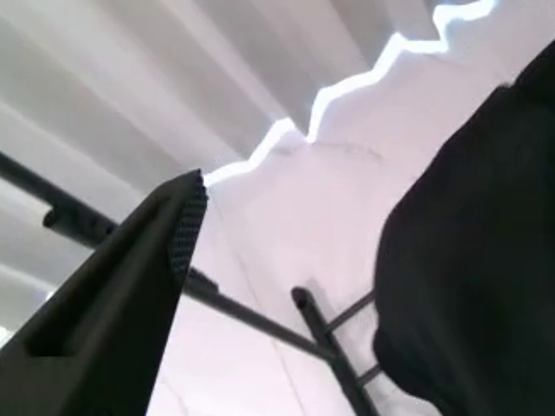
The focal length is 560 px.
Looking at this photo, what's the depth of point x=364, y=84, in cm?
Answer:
Estimated at 144.6 centimeters.
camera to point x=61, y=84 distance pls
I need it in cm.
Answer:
It's about 121.1 centimeters away.
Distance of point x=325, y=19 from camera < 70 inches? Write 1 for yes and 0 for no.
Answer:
1
